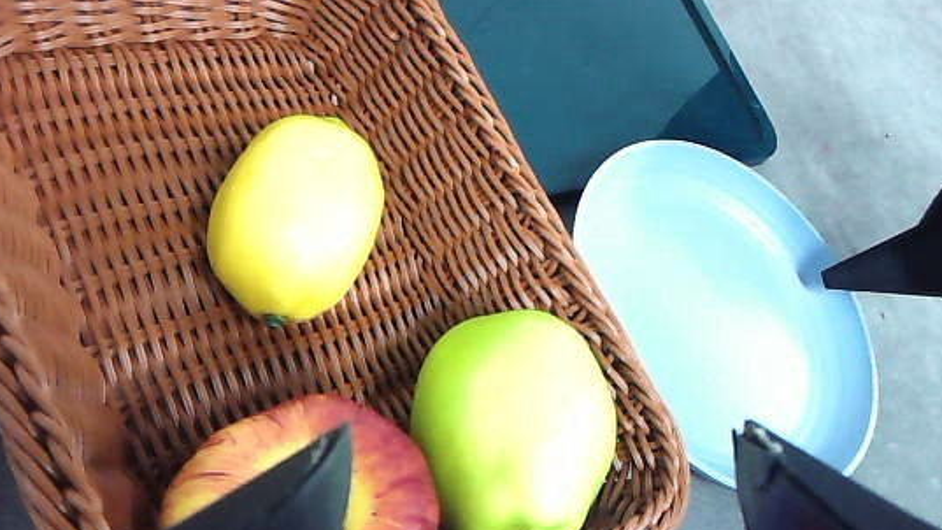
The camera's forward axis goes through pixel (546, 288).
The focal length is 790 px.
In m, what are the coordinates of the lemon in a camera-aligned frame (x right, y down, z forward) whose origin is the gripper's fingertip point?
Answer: -0.083, -0.054, 0.137
